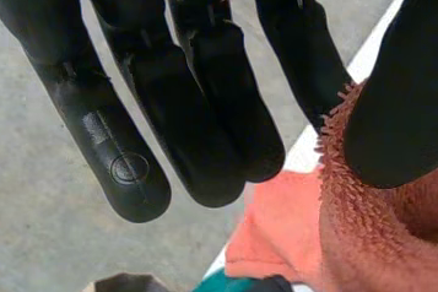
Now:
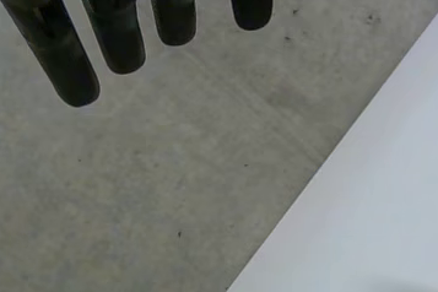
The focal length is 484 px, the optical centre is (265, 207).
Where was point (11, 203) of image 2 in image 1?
[4, 148]
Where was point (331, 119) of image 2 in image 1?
[339, 42]
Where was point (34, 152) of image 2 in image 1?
[23, 93]
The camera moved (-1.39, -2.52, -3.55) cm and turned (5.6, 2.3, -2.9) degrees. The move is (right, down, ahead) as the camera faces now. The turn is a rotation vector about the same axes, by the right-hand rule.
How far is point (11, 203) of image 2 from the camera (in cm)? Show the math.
Match in image 1: (4, 148)
Lens distortion: small
Corrected for the turn = (4, 148) rotated by (-5.6, -2.3, 2.9) degrees = (-17, 181)
Shift in x = -17 - 11 = -28 px
Pixels from centre = -17 - 265 = -282 px
Depth = (focal length × move right - pixels from centre × move ahead) / shift = (484 × (-1.39) - (-282) × (-3.55)) / (-28) = (-672.76 - 1001.1) / (-28) = -1673.86 / (-28) = 59.8 cm
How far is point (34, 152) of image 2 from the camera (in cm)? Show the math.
Match in image 1: (23, 93)
Lens distortion: small
Corrected for the turn = (23, 93) rotated by (-5.6, -2.3, 2.9) degrees = (8, 128)
Shift in x = 8 - 34 = -26 px
Pixels from centre = 8 - 265 = -257 px
Depth = (focal length × move right - pixels from centre × move ahead) / shift = (484 × (-1.39) - (-257) × (-3.55)) / (-26) = (-672.76 - 912.35) / (-26) = -1585.11 / (-26) = 61.0 cm
